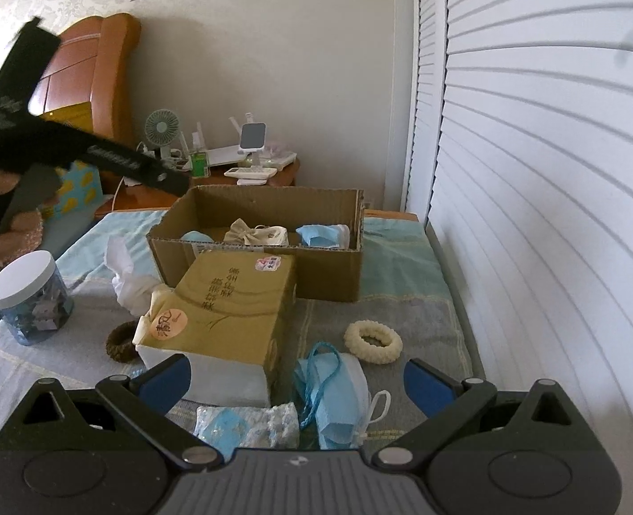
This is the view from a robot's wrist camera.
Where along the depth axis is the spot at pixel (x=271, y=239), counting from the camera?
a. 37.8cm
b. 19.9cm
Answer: a.
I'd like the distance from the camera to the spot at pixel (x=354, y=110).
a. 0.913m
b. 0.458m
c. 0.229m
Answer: a.
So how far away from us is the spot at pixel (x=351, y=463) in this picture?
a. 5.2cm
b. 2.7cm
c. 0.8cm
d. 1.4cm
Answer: a.
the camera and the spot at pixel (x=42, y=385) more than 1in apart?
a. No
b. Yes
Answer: b.
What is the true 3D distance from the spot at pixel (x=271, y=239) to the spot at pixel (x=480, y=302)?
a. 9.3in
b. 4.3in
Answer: a.
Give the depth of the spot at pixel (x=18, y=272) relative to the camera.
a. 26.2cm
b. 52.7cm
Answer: a.
